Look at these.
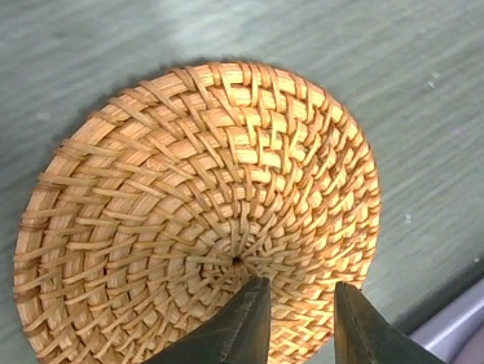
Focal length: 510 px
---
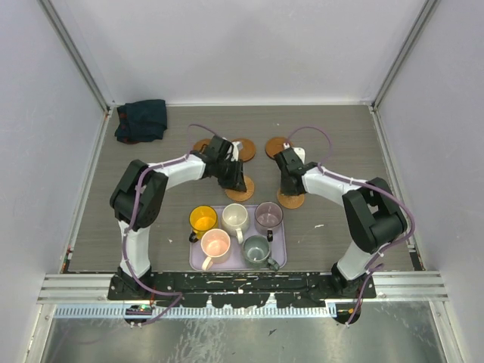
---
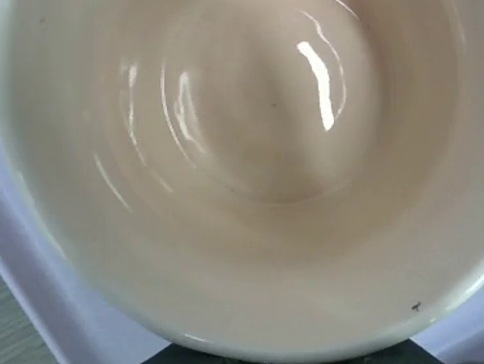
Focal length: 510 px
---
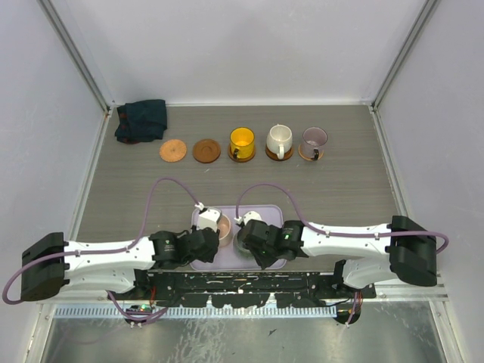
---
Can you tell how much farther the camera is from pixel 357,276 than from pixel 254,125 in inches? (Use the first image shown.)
The depth of pixel 357,276 exceeds that of pixel 254,125 by 1.3 in.
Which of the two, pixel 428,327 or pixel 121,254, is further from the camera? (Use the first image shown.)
Measured from the camera, the farther of pixel 428,327 and pixel 121,254 is pixel 428,327.
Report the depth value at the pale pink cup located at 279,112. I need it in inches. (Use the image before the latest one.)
The estimated depth of the pale pink cup located at 279,112 from the camera is 5.1 in.
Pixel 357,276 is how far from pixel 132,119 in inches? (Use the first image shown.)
Pixel 357,276 lies at a distance from pixel 132,119 of about 3.5 in.
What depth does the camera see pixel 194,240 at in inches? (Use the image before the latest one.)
The distance from the camera to pixel 194,240 is 4.2 in.
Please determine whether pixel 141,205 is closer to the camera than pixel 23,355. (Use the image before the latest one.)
Yes
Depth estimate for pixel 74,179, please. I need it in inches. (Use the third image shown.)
Along the camera's viewing axis, pixel 74,179 is 3.8 in out.
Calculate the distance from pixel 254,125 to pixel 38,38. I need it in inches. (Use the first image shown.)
The distance separating pixel 254,125 and pixel 38,38 is roughly 2.0 in.
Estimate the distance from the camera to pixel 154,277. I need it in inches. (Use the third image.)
The image puts pixel 154,277 at a depth of 3.7 in.
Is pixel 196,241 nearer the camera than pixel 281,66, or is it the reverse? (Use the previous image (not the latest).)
Measured from the camera, the closer of pixel 196,241 and pixel 281,66 is pixel 196,241.
